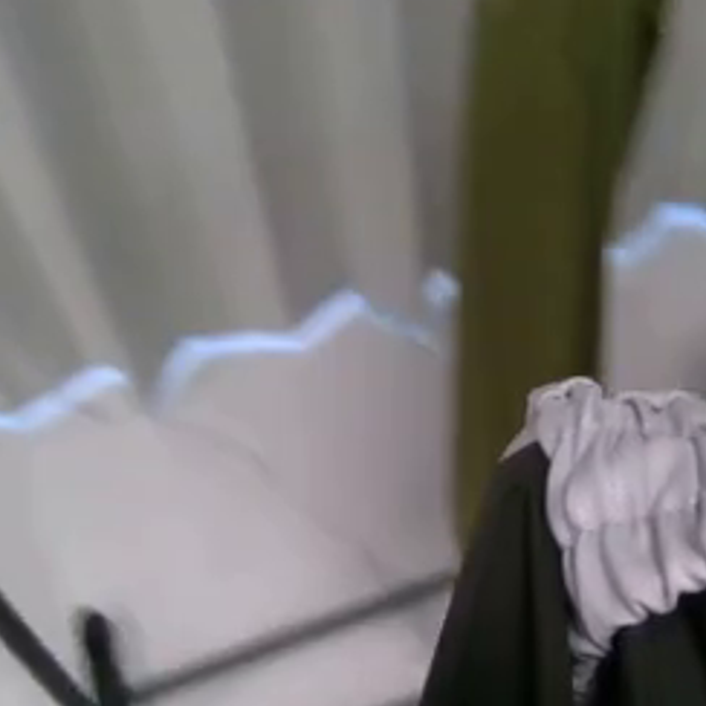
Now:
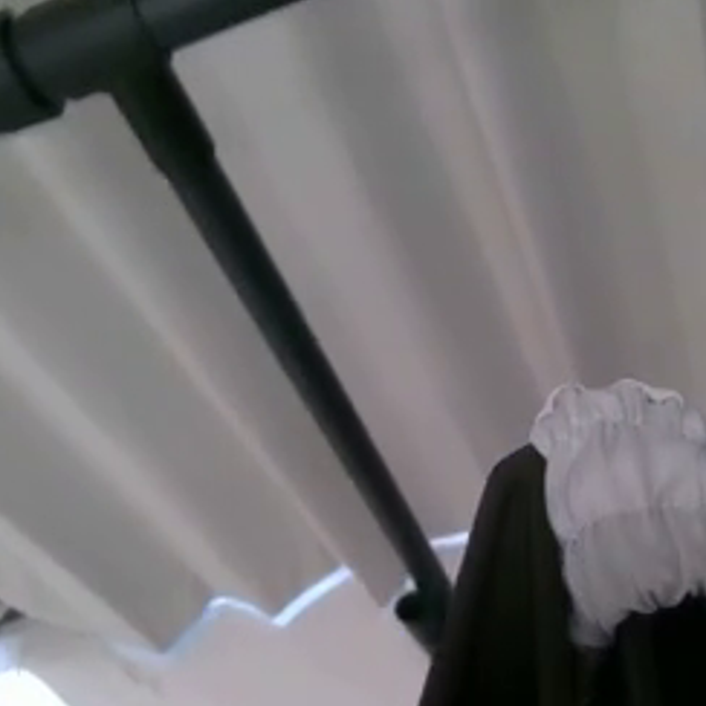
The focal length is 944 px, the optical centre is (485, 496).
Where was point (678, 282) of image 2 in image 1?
[178, 118]
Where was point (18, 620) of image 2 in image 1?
out of view
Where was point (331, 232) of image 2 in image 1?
out of view
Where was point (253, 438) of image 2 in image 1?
out of view
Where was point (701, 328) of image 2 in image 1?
[209, 178]
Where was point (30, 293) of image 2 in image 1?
out of view
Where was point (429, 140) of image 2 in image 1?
out of view
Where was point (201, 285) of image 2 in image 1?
out of view
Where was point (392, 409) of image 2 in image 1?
out of view
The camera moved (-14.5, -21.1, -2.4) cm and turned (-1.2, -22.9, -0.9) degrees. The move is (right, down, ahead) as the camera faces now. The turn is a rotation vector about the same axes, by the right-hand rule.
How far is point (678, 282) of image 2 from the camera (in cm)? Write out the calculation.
Match in image 1: (178, 118)
Lens distortion: small
With the camera's turn undone = (178, 118) rotated by (1.2, 22.9, 0.9) degrees = (571, 111)
Disparity in y = 111 − 282 = -171 px
Pixels from centre = 111 − 496 = -385 px
Depth = (focal length × move down − pixels from centre × move ahead) / disparity = (944 × (-21.1) − (-385) × (-2.4)) / (-171) = (-19918.4 − 924) / (-171) = -20842.4 / (-171) = 121.9 cm
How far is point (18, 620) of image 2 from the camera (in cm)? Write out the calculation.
Match in image 1: out of view, so can't triangulate
Depth ≈ 170.4 cm
